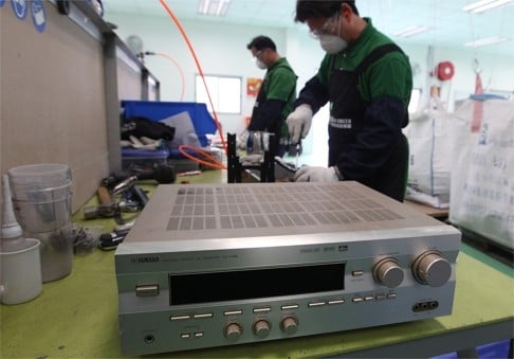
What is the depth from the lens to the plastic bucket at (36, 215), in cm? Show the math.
Edges: (37, 163), (58, 280)
Actual size across the view: about 20.6 cm
Size in pixels = sqrt((58 - 37)^2 + (280 - 163)^2) = 119 px
Focal length: about 310 px
Distance = focal length * actual size / size in pixels = 310 * 20.6 / 119 = 53.7 cm
